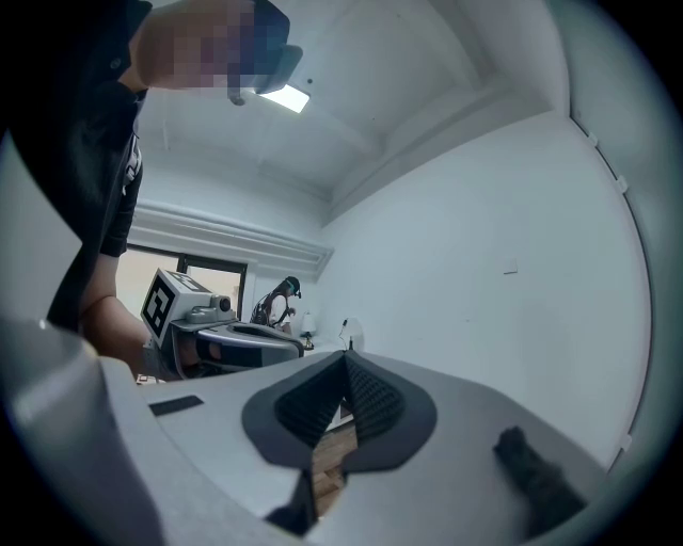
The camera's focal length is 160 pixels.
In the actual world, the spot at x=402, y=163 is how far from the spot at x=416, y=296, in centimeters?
around 161 centimeters
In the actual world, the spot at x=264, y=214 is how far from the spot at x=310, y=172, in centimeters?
around 106 centimeters
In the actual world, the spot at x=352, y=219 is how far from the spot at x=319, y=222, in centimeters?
around 89 centimeters
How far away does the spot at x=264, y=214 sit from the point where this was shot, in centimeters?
around 220 centimeters
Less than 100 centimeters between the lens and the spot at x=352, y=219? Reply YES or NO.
NO
